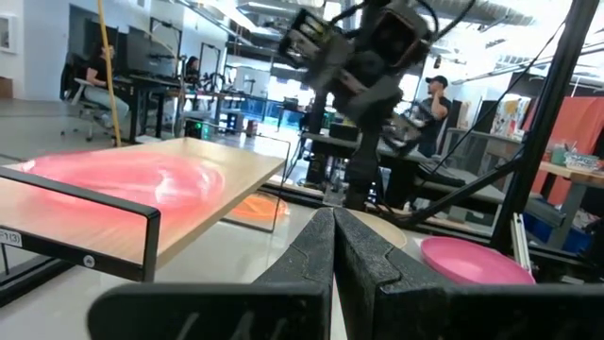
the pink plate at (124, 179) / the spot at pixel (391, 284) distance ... 307 millimetres
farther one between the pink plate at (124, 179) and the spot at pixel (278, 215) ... the spot at pixel (278, 215)
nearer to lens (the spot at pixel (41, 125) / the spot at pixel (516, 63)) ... the spot at pixel (41, 125)
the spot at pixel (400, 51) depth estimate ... 330 millimetres
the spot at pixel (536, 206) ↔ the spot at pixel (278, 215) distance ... 2487 millimetres
